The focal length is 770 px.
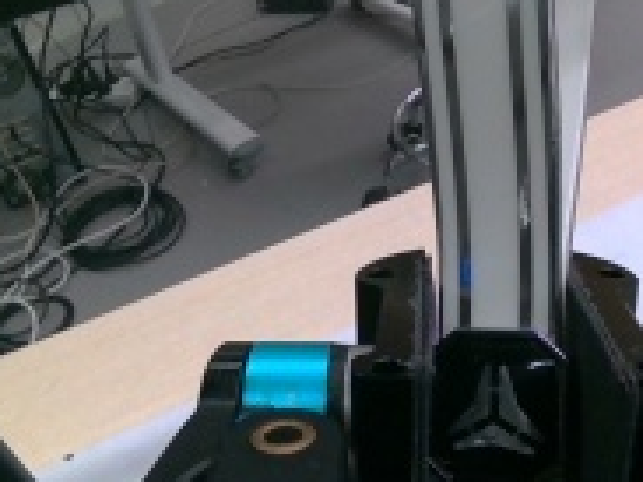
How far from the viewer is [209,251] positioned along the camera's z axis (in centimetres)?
140.3

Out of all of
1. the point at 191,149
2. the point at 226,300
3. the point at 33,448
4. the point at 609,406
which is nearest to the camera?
the point at 609,406

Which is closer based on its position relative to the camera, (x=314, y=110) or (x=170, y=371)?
(x=170, y=371)

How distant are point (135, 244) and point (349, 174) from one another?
421 mm

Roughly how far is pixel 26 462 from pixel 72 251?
1.193 meters

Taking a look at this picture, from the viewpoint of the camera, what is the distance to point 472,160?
0.293 feet

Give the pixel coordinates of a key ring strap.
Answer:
[500, 75]

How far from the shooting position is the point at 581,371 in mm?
84

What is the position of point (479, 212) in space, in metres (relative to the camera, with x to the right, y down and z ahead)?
(0.019, -0.003, 0.089)

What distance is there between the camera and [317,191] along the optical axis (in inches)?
58.42

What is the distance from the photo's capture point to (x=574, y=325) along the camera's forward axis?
87mm

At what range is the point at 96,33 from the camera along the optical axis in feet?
6.630

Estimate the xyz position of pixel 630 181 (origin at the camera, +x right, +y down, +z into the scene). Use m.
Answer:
(0.147, -0.029, 0.351)

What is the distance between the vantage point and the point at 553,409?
84 mm

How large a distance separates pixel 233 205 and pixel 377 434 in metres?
1.431

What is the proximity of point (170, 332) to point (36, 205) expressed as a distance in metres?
1.276

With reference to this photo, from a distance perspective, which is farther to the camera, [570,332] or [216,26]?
[216,26]

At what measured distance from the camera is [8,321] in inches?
52.27
